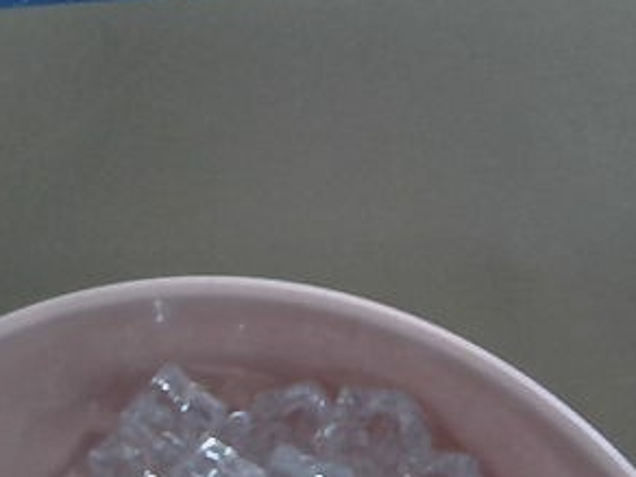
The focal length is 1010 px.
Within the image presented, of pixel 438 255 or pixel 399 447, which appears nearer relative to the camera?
pixel 399 447

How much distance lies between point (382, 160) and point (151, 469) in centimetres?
10.7

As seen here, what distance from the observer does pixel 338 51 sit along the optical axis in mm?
290

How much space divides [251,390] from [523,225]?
9.4cm

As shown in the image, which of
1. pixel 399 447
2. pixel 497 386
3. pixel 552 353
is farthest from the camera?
pixel 552 353

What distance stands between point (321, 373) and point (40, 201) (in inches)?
4.28

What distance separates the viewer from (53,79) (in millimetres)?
292

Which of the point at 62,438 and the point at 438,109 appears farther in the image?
the point at 438,109

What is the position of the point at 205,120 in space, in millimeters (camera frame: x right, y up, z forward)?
(-33, 34, 290)

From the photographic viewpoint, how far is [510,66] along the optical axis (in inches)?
11.35

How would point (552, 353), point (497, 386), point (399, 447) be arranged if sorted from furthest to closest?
point (552, 353)
point (399, 447)
point (497, 386)

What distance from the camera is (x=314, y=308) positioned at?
184 millimetres

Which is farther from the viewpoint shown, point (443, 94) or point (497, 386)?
point (443, 94)

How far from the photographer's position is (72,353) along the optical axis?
0.20 metres

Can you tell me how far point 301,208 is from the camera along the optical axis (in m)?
0.29

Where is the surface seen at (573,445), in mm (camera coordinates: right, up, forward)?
(46, -37, 184)

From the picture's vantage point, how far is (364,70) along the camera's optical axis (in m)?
0.29

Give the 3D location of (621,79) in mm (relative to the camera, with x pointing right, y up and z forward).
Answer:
(87, 45, 287)

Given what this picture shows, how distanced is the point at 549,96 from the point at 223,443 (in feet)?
0.44

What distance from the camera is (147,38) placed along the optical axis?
0.959 ft

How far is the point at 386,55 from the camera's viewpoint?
29.0cm

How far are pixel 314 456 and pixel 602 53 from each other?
141mm

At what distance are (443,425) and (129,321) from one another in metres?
0.07
